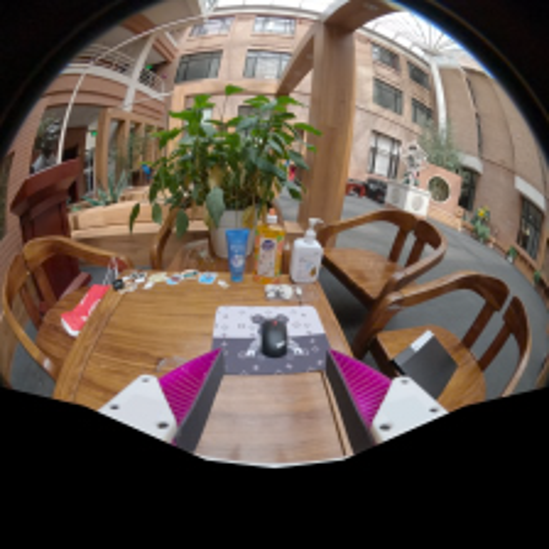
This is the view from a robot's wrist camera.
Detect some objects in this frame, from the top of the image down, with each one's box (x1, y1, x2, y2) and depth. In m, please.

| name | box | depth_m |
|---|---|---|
| wooden chair | [319, 208, 446, 306] | 1.079 |
| orange liquid bottle | [252, 208, 284, 284] | 0.575 |
| white pump bottle | [289, 218, 324, 284] | 0.630 |
| blue tube | [225, 228, 250, 282] | 0.588 |
| black computer mouse | [262, 319, 287, 358] | 0.440 |
| black book | [392, 331, 456, 399] | 0.569 |

